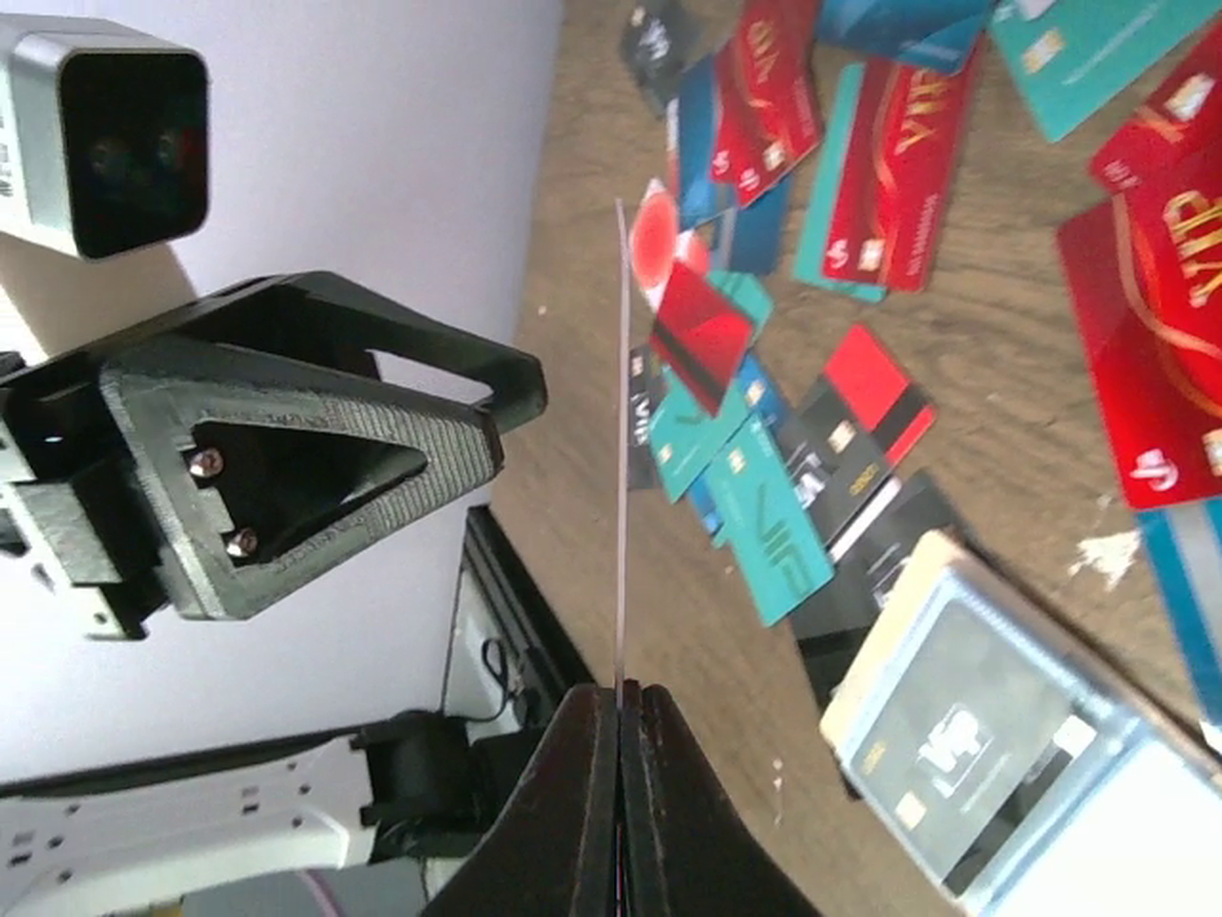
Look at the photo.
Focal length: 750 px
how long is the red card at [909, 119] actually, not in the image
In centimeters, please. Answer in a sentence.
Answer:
Tip to tip, the red card at [909, 119] measures about 7.6 cm.
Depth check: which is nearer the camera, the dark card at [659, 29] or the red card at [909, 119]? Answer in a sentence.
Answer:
Looking at the dark card at [659, 29] and the red card at [909, 119], the camera sits closer to the red card.
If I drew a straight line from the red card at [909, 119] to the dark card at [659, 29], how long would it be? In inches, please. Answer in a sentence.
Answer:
The red card at [909, 119] and the dark card at [659, 29] sit about 8.3 in from each other.
